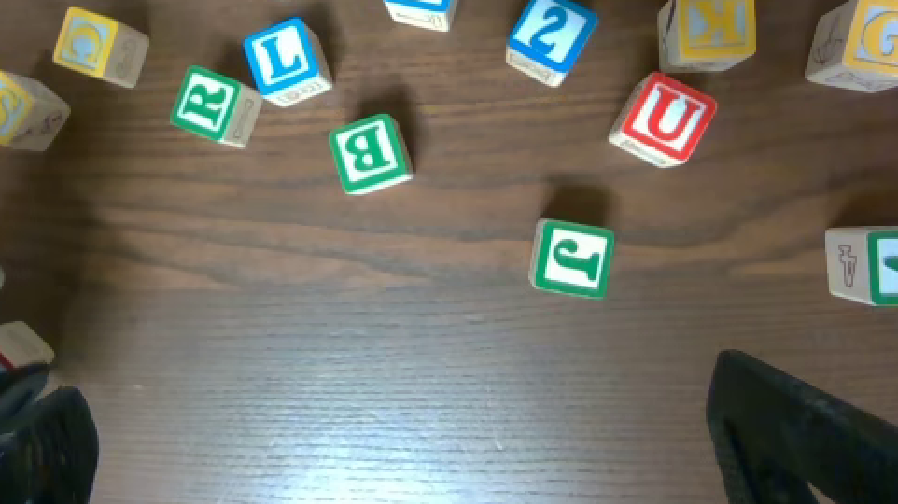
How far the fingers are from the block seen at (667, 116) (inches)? 8.4
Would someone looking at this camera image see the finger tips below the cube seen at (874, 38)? yes
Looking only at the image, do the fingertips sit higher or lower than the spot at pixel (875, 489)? higher
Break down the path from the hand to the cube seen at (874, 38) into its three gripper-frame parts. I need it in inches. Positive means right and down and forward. 7.8, -1.2, 7.0
